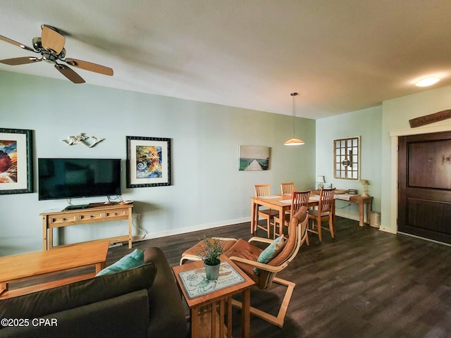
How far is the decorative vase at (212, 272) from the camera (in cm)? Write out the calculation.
Edges: (212, 265), (212, 280)
True size ≈ 10.9 cm
Size in pixels = 280 - 265 = 15 px
Focal length ≈ 190 px
Distance = focal length * true size / size in pixels = 190 * 10.9 / 15 = 138.1 cm
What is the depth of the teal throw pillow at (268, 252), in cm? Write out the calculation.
Edges: (285, 237), (253, 270)
True size ≈ 41.2 cm
Size in pixels = sqrt((285 - 253)^2 + (270 - 237)^2) = 46 px
Distance = focal length * true size / size in pixels = 190 * 41.2 / 46 = 170.2 cm
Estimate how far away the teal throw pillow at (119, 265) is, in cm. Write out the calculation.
Edges: (98, 276), (141, 249)
True size ≈ 34.9 cm
Size in pixels = sqrt((141 - 98)^2 + (276 - 249)^2) = 51 px
Distance = focal length * true size / size in pixels = 190 * 34.9 / 51 = 130.0 cm
